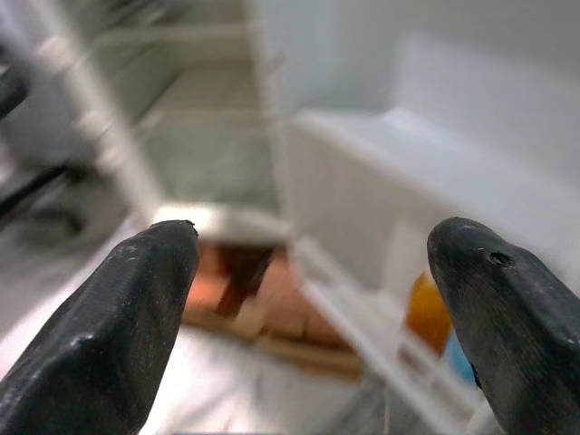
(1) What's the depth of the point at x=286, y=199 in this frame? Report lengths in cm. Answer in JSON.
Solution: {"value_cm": 51.3}
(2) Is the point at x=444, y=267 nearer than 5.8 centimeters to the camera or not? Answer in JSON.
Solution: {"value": false}
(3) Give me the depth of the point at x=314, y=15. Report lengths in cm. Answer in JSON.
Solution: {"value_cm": 36.8}
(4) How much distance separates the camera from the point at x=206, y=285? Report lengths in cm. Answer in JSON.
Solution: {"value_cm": 93.9}
